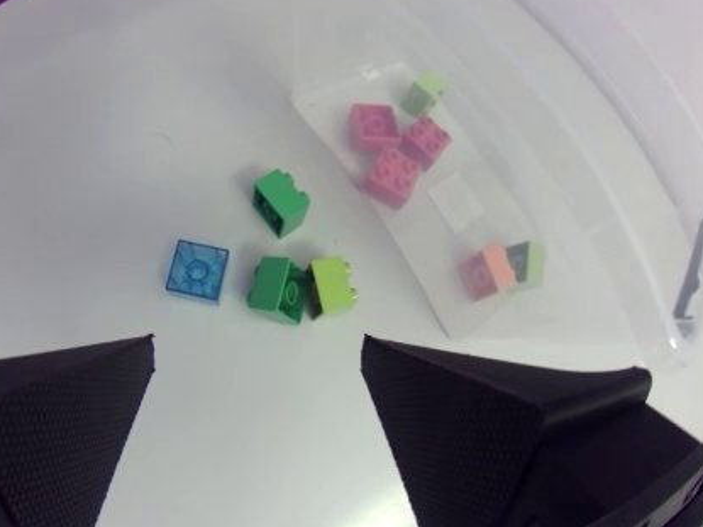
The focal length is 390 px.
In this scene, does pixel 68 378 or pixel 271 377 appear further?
pixel 271 377

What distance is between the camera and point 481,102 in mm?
130

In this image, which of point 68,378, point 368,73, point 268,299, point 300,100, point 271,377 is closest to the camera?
point 68,378

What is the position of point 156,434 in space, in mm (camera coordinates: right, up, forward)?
(-112, -107, 195)

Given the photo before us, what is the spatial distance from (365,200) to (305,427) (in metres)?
0.16

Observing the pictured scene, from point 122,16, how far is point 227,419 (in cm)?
37.4

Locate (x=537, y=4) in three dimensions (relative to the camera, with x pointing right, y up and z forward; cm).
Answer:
(31.9, 38.4, 45.0)

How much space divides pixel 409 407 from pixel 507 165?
0.328ft

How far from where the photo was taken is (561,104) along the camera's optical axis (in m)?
0.40

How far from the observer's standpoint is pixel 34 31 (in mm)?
240

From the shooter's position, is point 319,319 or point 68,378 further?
point 319,319

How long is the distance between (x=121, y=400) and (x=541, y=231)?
0.15 metres

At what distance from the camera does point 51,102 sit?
0.748 feet

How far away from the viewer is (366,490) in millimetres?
222

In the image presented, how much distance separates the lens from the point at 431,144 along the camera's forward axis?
0.584 feet

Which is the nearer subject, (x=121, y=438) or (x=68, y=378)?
(x=68, y=378)

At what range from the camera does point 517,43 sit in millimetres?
415

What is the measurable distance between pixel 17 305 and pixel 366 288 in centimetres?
24.1

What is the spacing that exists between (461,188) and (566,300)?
0.234 ft

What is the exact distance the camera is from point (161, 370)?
0.21 metres

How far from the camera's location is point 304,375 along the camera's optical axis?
0.23m

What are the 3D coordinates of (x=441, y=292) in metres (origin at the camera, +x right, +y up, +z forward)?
(0.060, -0.019, 0.249)

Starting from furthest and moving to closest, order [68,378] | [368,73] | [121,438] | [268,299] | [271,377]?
[271,377], [268,299], [368,73], [121,438], [68,378]
